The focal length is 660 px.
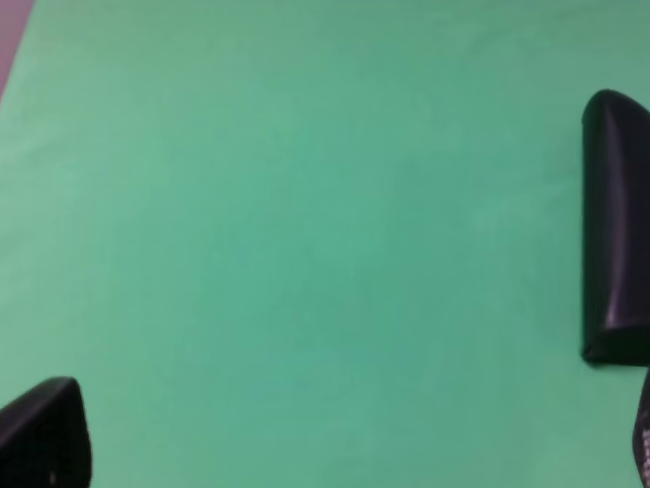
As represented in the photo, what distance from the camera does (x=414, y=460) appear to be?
1.073 ft

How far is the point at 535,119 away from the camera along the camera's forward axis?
1.469 feet

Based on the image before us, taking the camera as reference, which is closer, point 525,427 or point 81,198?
point 525,427

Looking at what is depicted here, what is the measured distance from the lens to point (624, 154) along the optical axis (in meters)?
0.37

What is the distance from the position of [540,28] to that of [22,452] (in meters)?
0.49

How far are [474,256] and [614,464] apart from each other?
5.14 inches

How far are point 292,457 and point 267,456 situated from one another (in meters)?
0.01

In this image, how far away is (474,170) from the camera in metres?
0.42

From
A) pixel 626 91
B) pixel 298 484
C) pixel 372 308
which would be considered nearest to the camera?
pixel 298 484

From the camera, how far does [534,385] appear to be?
1.133 ft

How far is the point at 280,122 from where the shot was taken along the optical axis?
0.45 m

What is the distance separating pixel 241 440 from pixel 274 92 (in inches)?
9.68

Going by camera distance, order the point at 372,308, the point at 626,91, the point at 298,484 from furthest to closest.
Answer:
1. the point at 626,91
2. the point at 372,308
3. the point at 298,484

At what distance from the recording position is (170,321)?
37.4cm

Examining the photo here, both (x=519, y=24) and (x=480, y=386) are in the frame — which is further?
(x=519, y=24)

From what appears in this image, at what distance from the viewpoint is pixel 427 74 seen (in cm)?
47.5

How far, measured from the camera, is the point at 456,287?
1.244 feet

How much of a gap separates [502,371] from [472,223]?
0.10 metres

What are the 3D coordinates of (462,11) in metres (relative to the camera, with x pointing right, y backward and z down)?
(0.105, -0.511, -0.177)

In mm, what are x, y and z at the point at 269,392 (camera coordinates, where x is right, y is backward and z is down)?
(-29, -349, 78)

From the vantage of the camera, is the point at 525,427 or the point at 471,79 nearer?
the point at 525,427

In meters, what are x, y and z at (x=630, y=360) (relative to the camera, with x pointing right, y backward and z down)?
(0.157, -0.343, 0.060)

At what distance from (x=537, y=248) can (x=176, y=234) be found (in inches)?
8.50
